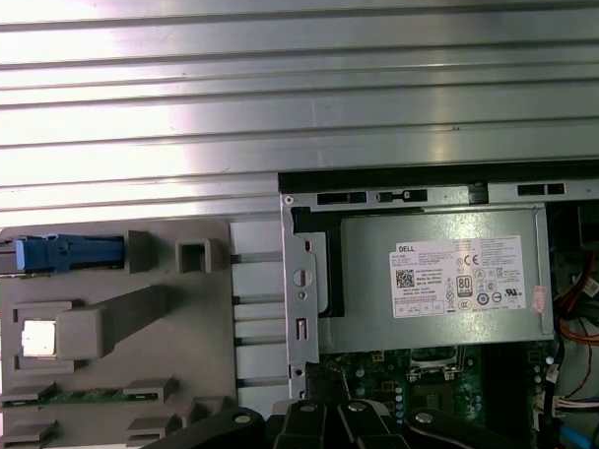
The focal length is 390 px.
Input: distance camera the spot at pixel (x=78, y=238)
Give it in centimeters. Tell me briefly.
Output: About 26.7 cm from the camera.
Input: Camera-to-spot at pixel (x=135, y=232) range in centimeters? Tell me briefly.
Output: 34.5 cm, roughly.
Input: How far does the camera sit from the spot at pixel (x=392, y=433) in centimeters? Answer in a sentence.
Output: The camera is 9.6 cm from the spot at pixel (x=392, y=433).
